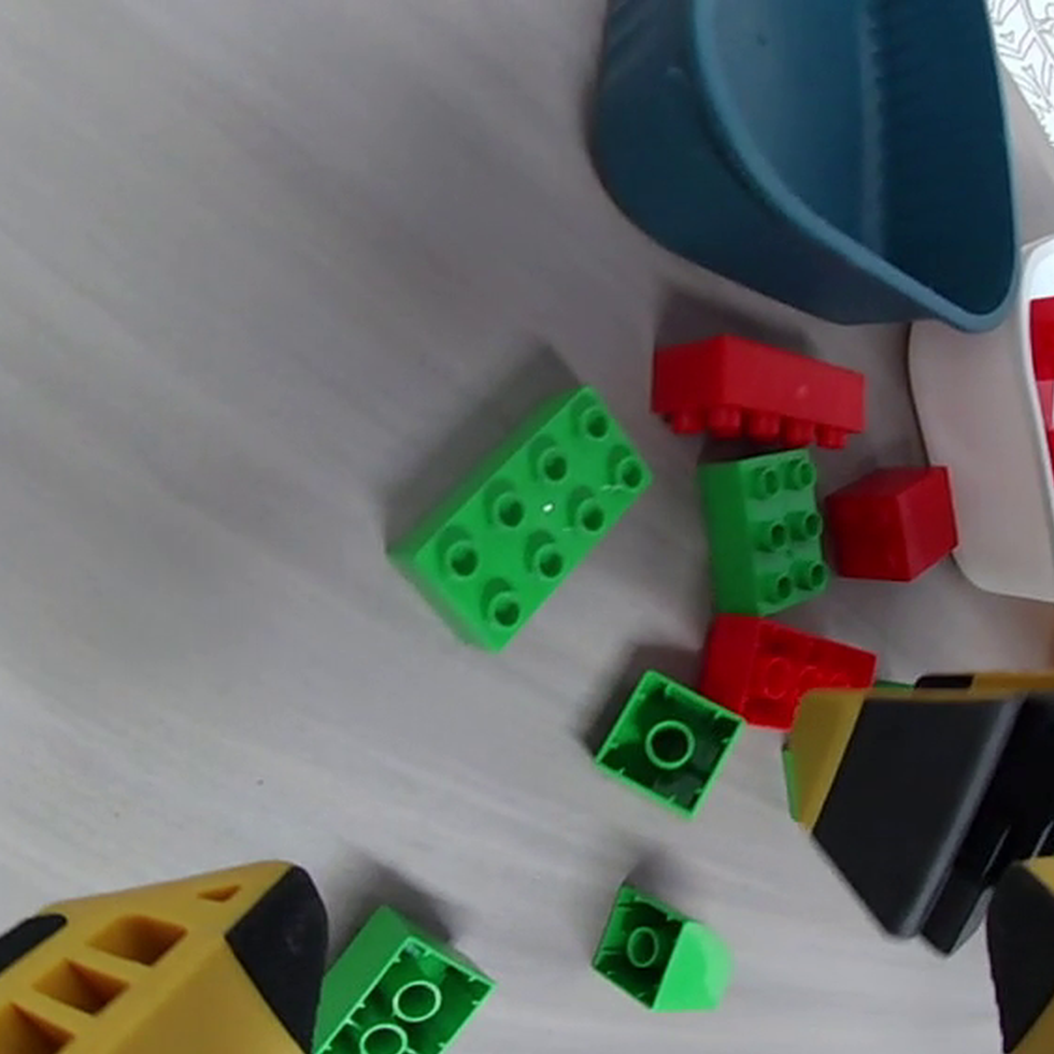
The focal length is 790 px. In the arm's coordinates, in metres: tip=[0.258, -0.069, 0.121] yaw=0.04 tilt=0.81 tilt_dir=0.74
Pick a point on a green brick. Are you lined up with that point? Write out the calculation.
Green brick: at (537, 507)
Where the gripper would land, going straight down: (344, 749)
Offset right in the picture ~ 0.042 m
Offset up in the picture ~ 0.058 m
Picture right, in the arm's axes = (cos(yaw), sin(yaw)) = (cos(0.04), sin(0.04)) = (0.999, 0.040)
Picture up, in the arm's axes = (-sin(yaw), cos(yaw)) = (-0.040, 0.999)
Move = offset right * picture right + offset up * picture up = 0.042 * (0.999, 0.040) + 0.058 * (-0.040, 0.999) = (0.040, 0.060) m
Target = tip + move = (0.258, -0.069) + (0.040, 0.060) = (0.298, -0.009) m
Distance to move = sqrt(0.040**2 + 0.060**2) = 0.072 m
Lined up (within 0.02 m)? 0.072 >= 0.02, so no
